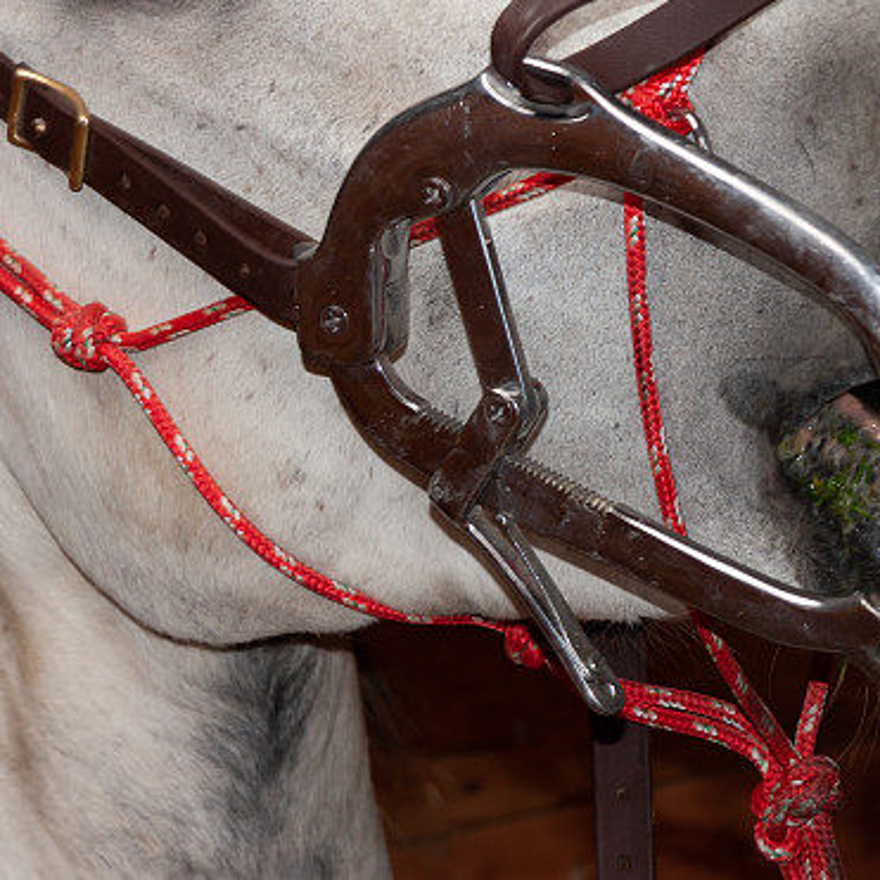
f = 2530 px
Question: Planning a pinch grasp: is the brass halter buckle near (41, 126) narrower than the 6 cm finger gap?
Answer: yes

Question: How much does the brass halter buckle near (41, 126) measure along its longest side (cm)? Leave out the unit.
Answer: 4.5

